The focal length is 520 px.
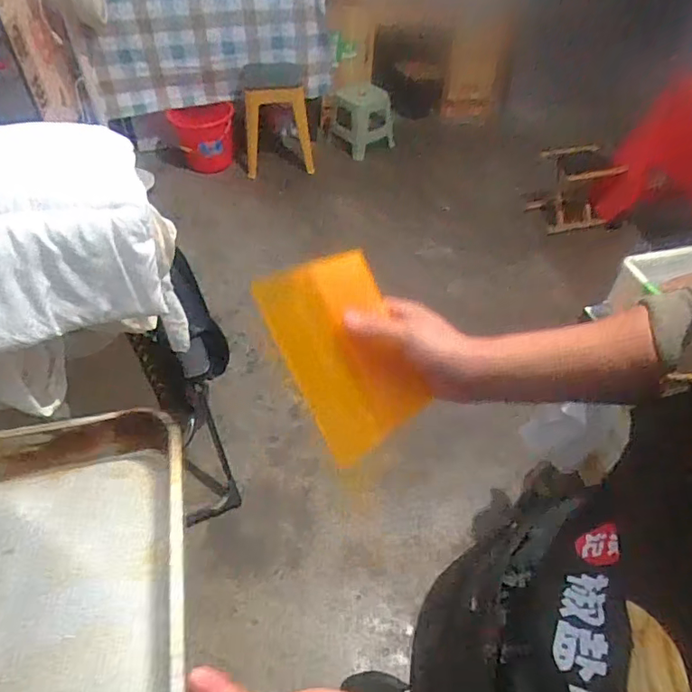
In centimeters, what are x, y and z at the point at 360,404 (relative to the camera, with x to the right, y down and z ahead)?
(1.4, 5.6, 50.3)

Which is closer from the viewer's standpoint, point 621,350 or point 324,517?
point 621,350

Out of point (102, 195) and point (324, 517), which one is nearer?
point (102, 195)

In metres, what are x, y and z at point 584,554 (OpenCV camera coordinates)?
(0.185, 0.162, 0.407)

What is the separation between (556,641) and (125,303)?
766 millimetres

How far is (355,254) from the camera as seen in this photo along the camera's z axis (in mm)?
503

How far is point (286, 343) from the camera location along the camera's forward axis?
487mm

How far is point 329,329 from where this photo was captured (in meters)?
0.496

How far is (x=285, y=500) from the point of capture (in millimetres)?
1696

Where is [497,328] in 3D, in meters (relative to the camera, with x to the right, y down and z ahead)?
(0.808, -0.094, 2.795)

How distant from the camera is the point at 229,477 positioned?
168.3 cm

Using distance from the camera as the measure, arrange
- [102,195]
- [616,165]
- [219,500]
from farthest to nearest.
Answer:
1. [616,165]
2. [219,500]
3. [102,195]

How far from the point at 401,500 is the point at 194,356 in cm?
83.5

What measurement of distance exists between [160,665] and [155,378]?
98.1cm

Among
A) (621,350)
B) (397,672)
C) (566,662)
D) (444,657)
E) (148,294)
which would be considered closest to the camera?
(566,662)

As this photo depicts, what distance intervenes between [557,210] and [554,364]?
7.631 ft

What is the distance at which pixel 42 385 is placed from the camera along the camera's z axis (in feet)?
3.007

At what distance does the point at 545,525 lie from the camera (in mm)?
498

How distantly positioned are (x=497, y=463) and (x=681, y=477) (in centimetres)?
128.5

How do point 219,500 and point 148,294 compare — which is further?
point 219,500

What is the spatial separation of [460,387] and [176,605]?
30.3 centimetres

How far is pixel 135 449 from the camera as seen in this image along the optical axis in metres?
0.458

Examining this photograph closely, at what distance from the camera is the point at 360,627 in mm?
1424
